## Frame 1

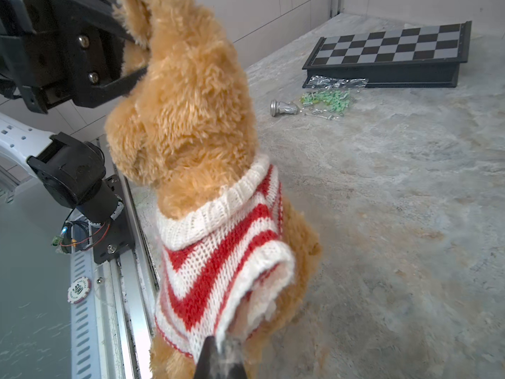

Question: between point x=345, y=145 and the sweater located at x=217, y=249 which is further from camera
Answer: point x=345, y=145

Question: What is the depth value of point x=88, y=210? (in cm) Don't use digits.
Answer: thirty-six centimetres

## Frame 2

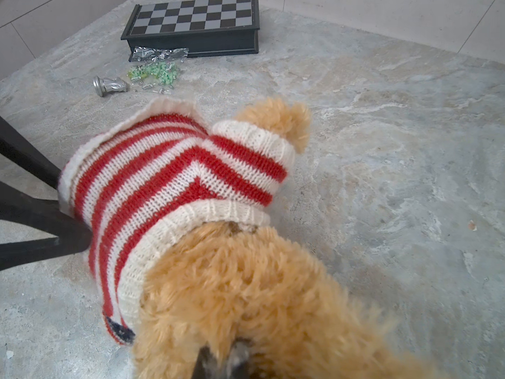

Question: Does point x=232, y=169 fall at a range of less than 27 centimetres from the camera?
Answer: yep

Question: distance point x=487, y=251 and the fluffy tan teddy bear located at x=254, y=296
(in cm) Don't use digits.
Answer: thirty centimetres

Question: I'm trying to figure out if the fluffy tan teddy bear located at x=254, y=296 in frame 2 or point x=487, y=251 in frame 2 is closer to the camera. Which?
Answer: the fluffy tan teddy bear located at x=254, y=296 in frame 2

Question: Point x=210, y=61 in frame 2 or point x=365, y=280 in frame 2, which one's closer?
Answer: point x=365, y=280 in frame 2

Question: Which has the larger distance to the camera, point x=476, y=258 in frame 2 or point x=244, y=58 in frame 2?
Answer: point x=244, y=58 in frame 2

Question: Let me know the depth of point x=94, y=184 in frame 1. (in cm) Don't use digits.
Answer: thirty-six centimetres

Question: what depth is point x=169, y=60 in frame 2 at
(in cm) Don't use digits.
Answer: forty-four centimetres

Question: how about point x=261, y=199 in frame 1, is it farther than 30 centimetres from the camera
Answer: nope

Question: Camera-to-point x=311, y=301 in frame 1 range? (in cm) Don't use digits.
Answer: twenty-eight centimetres

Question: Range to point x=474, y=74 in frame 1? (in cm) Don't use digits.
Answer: forty-eight centimetres

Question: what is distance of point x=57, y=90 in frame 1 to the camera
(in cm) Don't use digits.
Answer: sixteen centimetres

